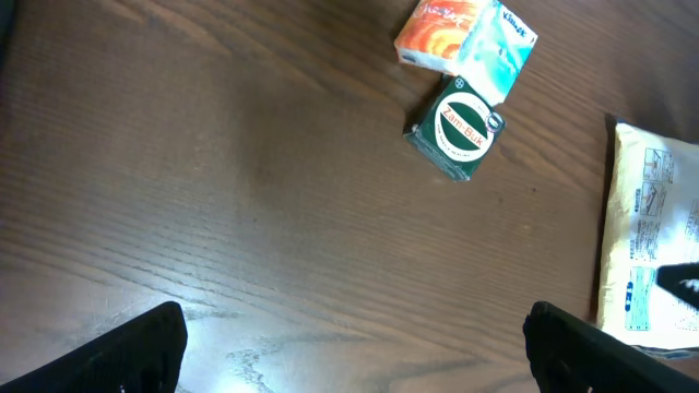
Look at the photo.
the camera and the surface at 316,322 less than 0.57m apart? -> yep
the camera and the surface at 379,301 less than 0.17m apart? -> nope
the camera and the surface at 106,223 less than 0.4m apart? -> yep
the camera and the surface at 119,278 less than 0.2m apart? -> nope
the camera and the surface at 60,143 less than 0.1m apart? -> nope
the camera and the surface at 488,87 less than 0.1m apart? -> nope
